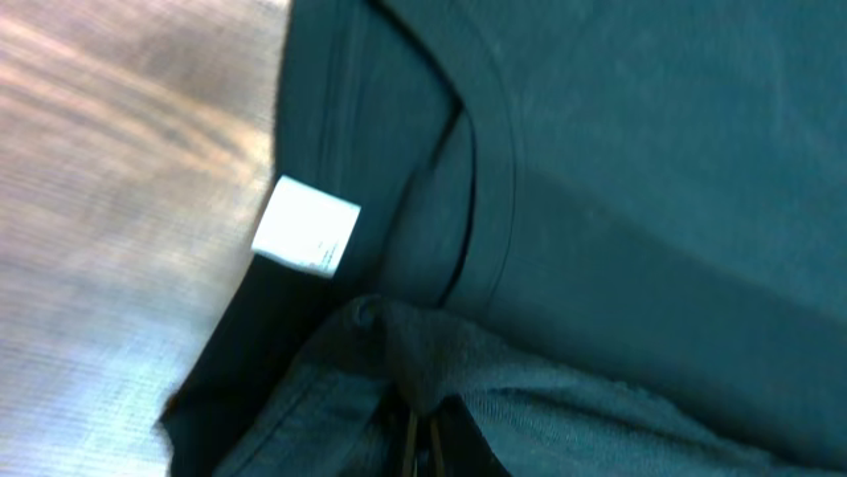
For the white label @ (x=307, y=223), the width is 1.3 in.
Looking through the camera, the dark cloth @ (x=580, y=147) is about 7.3 in away.
